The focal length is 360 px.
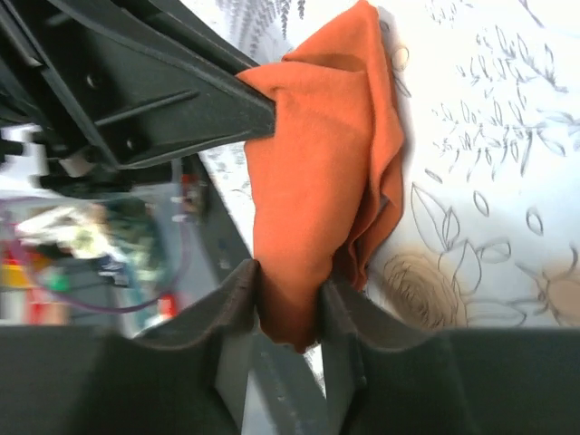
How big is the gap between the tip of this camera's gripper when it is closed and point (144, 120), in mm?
90

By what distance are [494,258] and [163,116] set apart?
13.6 centimetres

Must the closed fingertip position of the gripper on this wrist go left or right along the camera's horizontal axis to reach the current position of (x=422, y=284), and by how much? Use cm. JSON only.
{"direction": "right", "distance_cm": 5.0}

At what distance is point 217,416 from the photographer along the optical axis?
6.9 cm

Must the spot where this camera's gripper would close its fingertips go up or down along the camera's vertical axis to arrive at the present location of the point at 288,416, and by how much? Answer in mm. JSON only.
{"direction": "down", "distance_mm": 130}

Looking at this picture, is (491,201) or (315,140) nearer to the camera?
(491,201)

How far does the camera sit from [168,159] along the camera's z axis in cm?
16.2

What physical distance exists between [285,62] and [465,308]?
0.342 ft

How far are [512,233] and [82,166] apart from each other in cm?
17.1

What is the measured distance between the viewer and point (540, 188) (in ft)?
0.292

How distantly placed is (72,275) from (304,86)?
238.5 centimetres

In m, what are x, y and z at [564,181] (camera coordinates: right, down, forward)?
(0.066, -0.010, 0.084)

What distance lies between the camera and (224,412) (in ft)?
0.232

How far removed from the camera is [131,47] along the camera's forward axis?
0.130 metres

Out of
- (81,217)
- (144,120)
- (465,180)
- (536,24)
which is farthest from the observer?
(81,217)

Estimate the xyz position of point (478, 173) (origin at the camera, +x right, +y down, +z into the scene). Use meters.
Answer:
(0.055, -0.014, 0.103)

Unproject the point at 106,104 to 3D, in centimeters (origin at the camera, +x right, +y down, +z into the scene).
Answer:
(-7.9, -5.0, 15.2)

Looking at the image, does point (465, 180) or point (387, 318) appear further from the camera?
point (465, 180)

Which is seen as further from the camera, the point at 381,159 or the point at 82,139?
the point at 82,139

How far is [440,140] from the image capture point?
11.3 cm

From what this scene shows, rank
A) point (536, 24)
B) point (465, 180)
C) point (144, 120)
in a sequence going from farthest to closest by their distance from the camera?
point (144, 120) → point (465, 180) → point (536, 24)

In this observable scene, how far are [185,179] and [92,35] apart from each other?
12.15 inches

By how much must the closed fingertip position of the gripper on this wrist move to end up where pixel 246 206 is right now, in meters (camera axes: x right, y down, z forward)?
(-0.033, -0.031, 0.131)

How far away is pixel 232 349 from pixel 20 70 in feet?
0.480

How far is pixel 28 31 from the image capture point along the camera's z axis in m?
0.127

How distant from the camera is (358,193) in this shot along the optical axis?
0.126 metres

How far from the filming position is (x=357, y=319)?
0.084m
